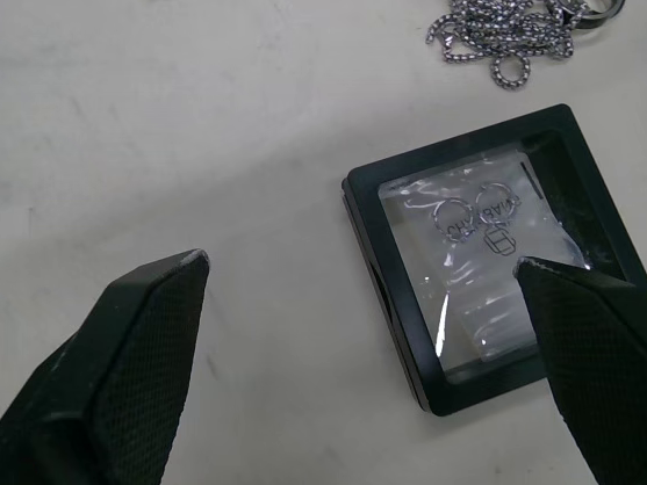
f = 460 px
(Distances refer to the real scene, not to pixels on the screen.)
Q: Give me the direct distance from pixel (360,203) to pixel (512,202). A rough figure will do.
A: 47 millimeters
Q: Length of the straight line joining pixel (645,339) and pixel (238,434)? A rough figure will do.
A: 101 millimeters
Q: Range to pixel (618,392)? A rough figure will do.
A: 69 millimeters
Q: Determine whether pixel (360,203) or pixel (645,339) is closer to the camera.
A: pixel (645,339)
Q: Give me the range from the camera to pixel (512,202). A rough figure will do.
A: 131 millimeters
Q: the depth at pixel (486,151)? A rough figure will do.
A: 125 millimeters
